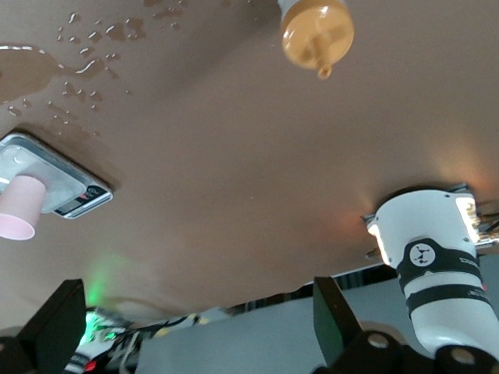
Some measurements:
[request] left or right to line up w/ the bottle? Answer in a sentence.
[reply] I'd say right.
[request] Quick check: fingertips to the bottle, along the approach axis, how far? Tell me briefly.
[reply] Estimated 13.2 cm.
